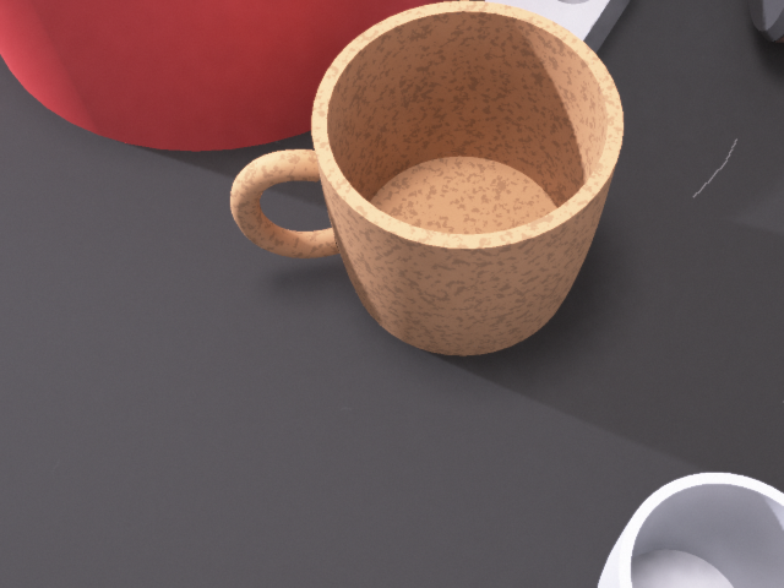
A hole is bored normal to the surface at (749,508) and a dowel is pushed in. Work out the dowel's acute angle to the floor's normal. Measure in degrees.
about 89 deg
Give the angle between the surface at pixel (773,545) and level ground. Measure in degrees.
about 89 deg
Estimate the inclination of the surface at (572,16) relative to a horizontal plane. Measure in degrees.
about 0 deg
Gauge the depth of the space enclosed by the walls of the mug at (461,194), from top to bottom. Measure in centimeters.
about 7.6 cm
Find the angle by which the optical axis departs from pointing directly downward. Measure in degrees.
about 28 deg
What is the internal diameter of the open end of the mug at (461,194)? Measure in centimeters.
about 8.7 cm
